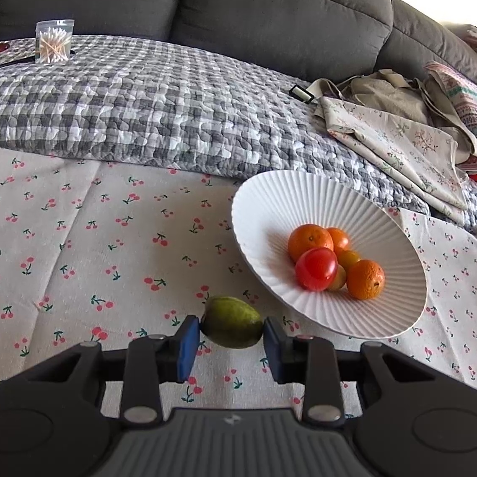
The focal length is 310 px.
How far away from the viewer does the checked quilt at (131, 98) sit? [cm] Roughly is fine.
Approx. 34 cm
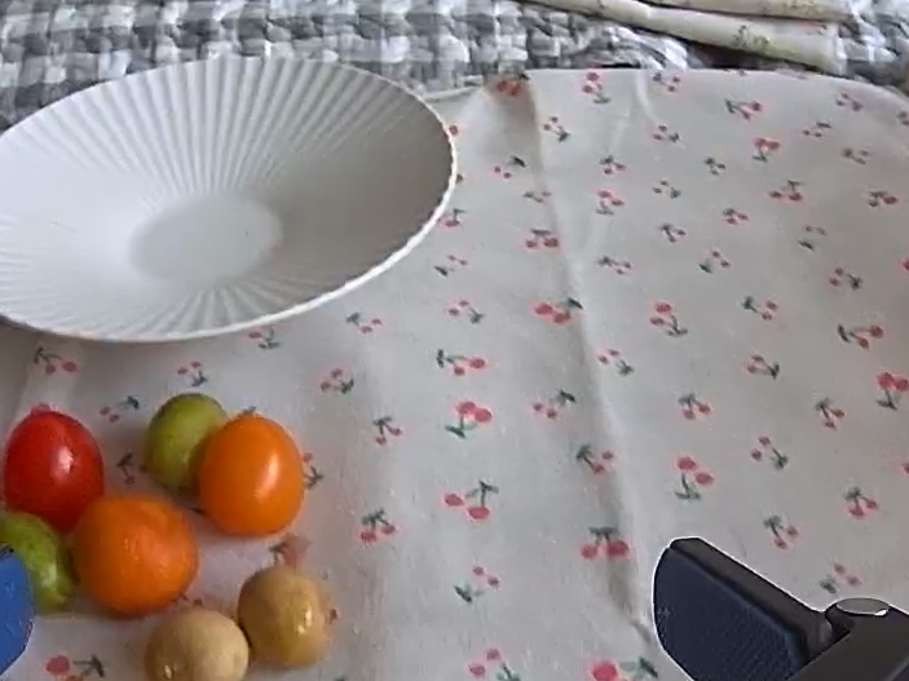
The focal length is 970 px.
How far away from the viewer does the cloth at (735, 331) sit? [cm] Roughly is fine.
Approx. 34 cm
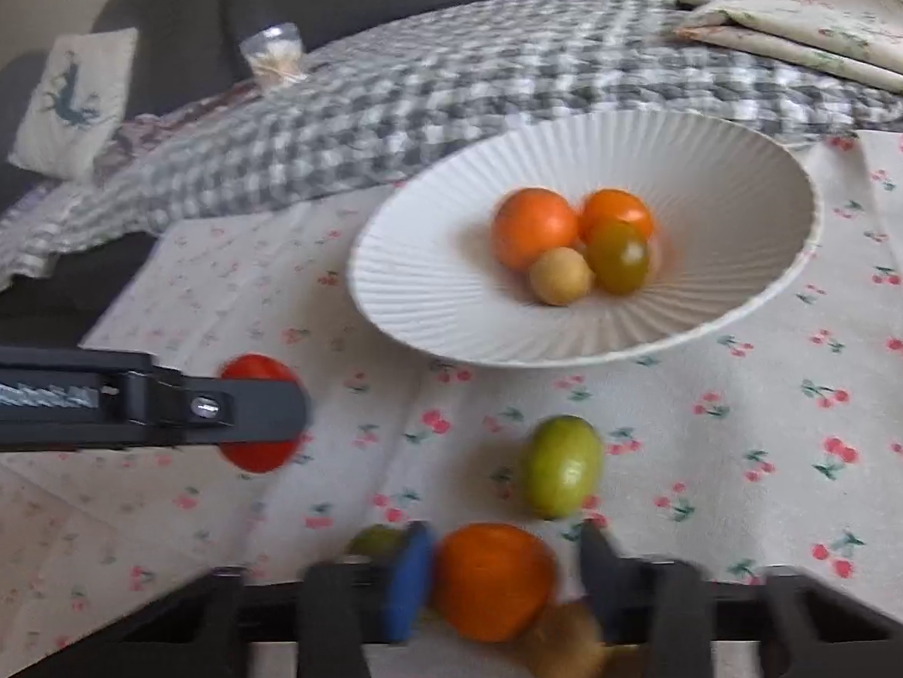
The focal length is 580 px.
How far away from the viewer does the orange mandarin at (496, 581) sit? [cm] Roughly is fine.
Approx. 13 cm
